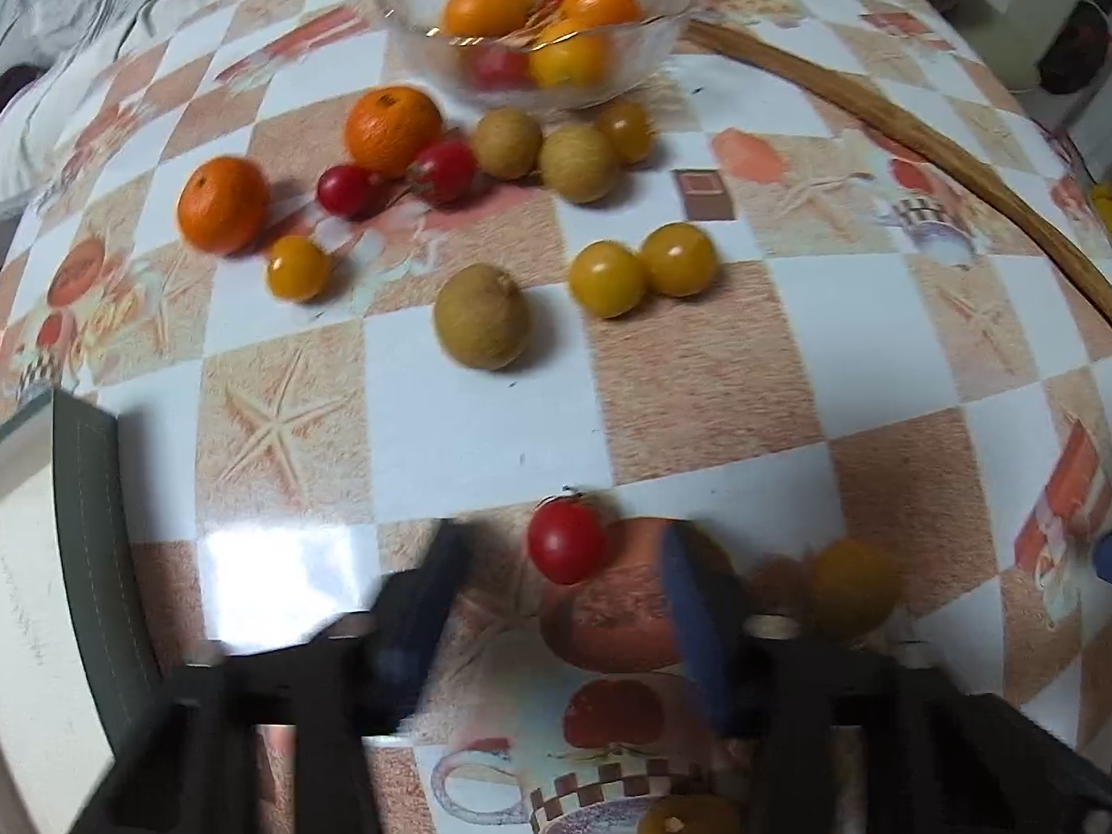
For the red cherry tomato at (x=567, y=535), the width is 2 centimetres.
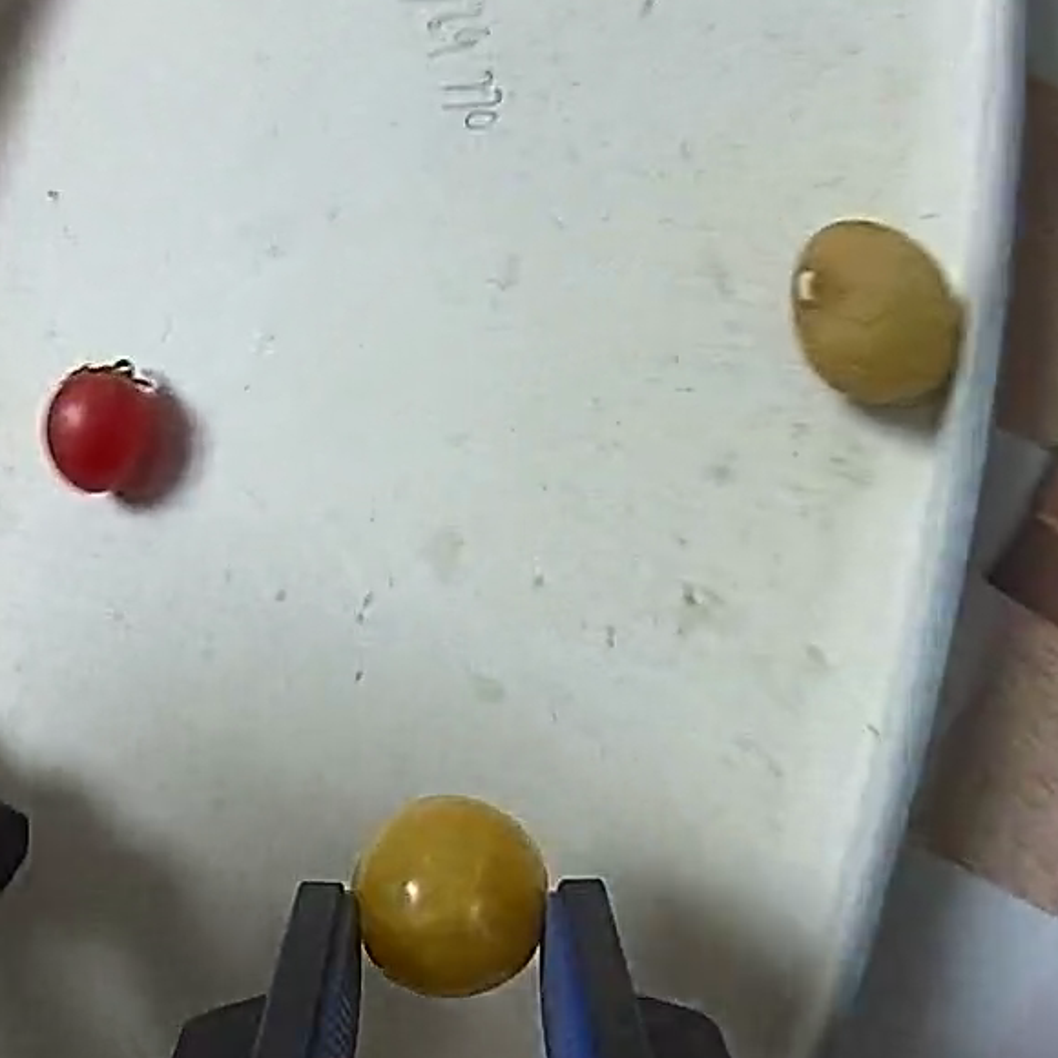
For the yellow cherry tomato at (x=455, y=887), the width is 2 centimetres.
